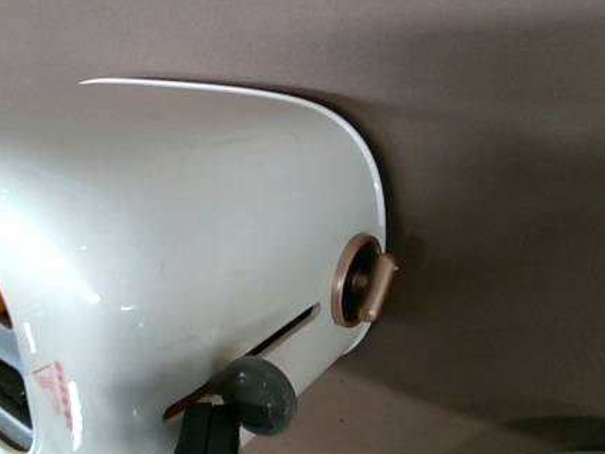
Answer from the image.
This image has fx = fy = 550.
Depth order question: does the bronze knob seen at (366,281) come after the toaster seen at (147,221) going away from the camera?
Yes
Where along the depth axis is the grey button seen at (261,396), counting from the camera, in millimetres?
149 millimetres
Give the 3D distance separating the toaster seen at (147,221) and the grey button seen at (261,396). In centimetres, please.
5.7 centimetres
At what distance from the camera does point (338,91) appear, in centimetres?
25.6 centimetres
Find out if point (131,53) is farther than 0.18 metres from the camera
Yes
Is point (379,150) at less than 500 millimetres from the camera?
Yes
